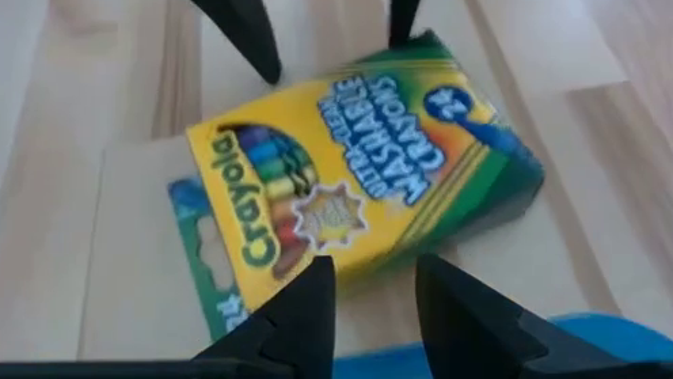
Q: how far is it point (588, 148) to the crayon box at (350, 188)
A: 9.1 cm
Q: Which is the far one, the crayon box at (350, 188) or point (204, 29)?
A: point (204, 29)
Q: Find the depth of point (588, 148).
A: 15.9 cm
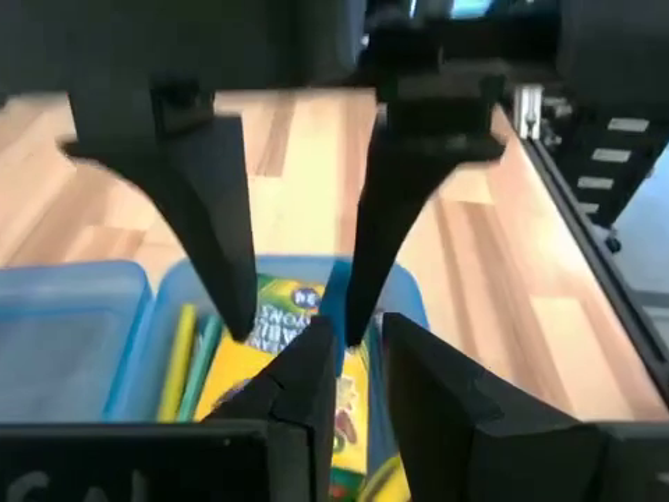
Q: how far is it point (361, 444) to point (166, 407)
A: 9.4 cm
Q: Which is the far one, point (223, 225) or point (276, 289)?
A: point (276, 289)
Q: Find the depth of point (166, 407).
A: 21.1 cm
